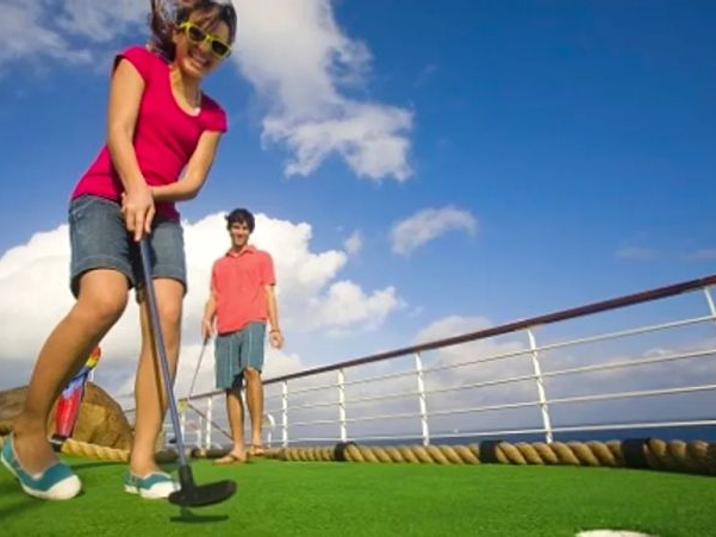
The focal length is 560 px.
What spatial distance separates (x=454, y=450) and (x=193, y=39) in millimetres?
2581

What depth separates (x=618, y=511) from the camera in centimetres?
148

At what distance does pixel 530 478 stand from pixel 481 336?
2.18m

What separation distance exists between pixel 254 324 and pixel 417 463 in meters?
1.53

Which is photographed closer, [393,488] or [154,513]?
[154,513]

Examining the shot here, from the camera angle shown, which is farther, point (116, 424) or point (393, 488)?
point (116, 424)

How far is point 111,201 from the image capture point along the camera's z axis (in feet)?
5.83

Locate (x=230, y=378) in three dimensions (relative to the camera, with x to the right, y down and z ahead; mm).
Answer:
(-936, 804, 4050)

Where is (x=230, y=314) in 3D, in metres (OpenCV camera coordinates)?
(-0.96, 0.35, 4.16)

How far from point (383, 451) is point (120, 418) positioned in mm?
6999

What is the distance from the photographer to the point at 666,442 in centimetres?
251

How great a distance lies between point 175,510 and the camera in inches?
56.9

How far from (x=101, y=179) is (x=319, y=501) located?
1.23 metres

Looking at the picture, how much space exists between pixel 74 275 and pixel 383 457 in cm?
250

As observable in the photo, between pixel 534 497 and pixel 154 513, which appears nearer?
pixel 154 513

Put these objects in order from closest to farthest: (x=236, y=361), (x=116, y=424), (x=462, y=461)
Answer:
(x=462, y=461), (x=236, y=361), (x=116, y=424)

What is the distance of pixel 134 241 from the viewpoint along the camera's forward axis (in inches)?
71.3

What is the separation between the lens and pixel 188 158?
205 cm

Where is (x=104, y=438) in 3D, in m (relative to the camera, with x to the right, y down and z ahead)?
(-3.91, 2.63, 8.46)

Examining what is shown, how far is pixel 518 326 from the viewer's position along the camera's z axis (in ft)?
13.3

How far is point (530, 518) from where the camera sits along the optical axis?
139 cm

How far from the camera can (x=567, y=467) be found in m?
2.81

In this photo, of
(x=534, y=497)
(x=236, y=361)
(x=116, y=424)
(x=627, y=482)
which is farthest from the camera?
(x=116, y=424)
